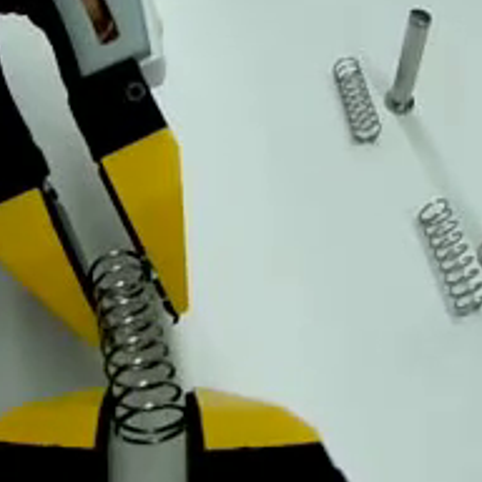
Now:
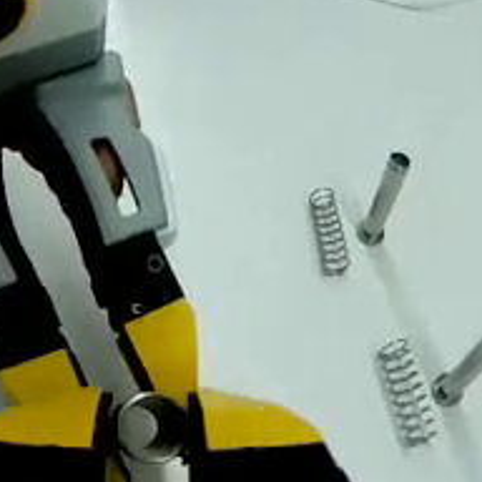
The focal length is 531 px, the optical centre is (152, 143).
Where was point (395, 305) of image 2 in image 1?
[431, 171]
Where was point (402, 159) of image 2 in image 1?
[423, 15]
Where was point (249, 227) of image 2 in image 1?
[273, 101]
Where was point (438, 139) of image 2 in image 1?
[459, 17]
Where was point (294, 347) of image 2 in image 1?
[328, 215]
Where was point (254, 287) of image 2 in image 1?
[282, 157]
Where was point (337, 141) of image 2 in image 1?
[357, 20]
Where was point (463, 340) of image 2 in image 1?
out of view
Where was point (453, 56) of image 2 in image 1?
out of view
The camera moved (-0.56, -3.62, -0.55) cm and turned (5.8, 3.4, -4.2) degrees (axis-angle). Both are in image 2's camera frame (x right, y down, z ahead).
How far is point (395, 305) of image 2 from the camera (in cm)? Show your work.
Match in image 1: (431, 171)
Lens distortion: too large to triangulate
Estimated depth ≈ 24.2 cm
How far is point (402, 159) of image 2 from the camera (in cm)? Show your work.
Match in image 1: (423, 15)
Lens distortion: too large to triangulate
Estimated depth ≈ 24.2 cm
